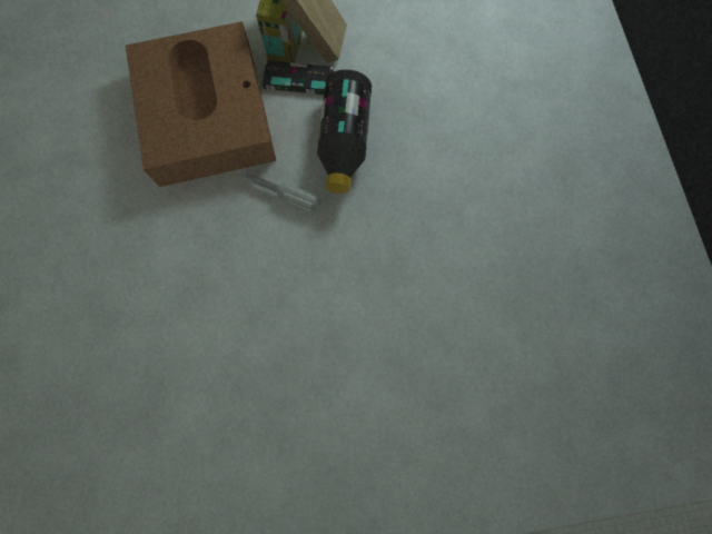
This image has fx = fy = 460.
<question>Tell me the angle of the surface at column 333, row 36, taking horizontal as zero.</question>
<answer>62°</answer>
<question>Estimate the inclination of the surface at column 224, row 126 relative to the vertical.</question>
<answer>90°</answer>
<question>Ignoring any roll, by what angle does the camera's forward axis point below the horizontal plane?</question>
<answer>75°</answer>
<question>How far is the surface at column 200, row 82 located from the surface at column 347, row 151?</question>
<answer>9 in</answer>
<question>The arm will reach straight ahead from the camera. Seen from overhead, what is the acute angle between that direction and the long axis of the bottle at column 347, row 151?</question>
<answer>4°</answer>
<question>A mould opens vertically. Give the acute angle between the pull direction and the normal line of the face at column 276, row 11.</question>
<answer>2°</answer>
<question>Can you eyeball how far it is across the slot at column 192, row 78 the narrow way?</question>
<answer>2 in</answer>
